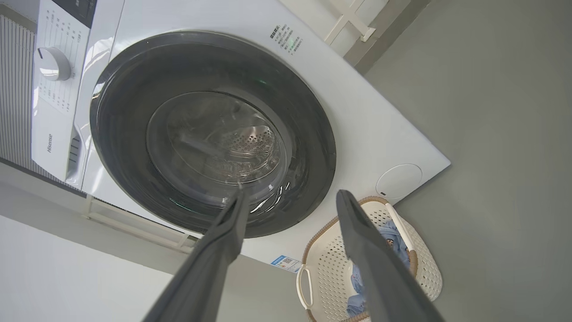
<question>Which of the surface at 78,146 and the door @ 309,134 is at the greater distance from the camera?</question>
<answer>surface at 78,146</answer>
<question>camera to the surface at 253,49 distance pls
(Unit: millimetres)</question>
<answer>299</answer>
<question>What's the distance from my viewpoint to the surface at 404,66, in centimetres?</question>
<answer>81.3</answer>
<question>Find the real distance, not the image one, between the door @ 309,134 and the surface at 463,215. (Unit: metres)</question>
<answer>0.355</answer>
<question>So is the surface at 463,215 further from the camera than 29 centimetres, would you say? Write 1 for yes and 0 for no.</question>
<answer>1</answer>
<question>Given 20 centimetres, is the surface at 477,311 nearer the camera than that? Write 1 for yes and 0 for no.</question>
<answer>0</answer>
